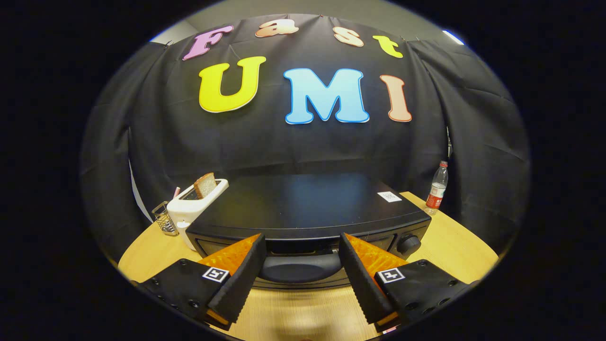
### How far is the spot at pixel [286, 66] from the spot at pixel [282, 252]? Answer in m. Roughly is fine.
0.73 metres.

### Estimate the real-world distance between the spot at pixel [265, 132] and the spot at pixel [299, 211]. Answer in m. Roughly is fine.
0.47 metres.

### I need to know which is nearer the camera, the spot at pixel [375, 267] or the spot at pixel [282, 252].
The spot at pixel [375, 267].

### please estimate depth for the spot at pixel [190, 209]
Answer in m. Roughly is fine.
0.24 metres.

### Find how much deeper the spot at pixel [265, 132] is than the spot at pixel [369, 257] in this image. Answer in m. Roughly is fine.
0.48 metres.

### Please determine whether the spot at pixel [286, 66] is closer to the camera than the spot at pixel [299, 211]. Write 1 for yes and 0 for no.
0

